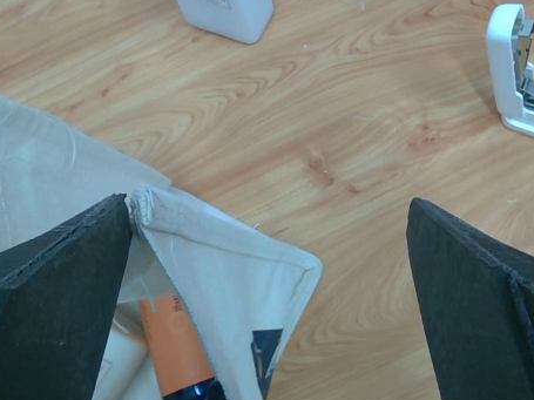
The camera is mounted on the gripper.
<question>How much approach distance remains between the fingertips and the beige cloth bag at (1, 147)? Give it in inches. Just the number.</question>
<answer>1.1</answer>
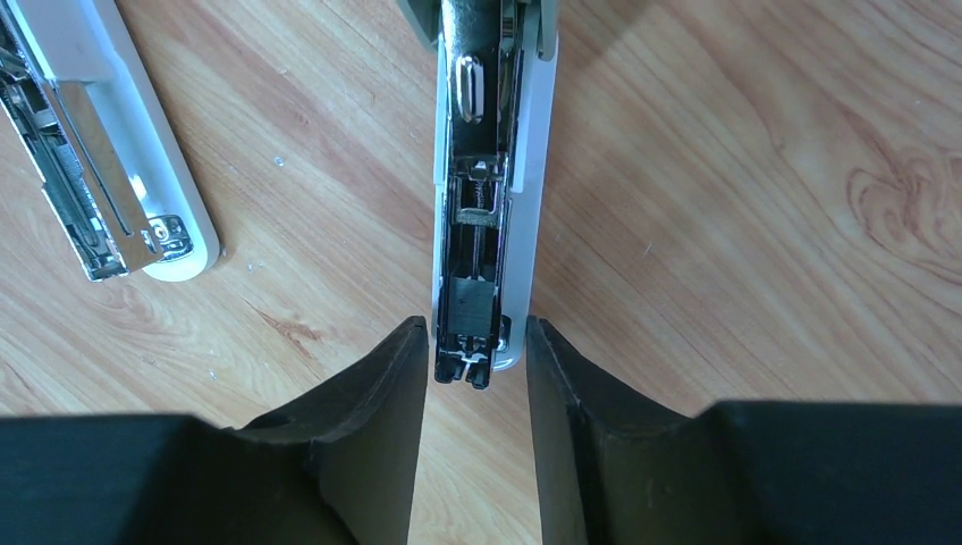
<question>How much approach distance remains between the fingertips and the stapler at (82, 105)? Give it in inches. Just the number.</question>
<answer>1.4</answer>
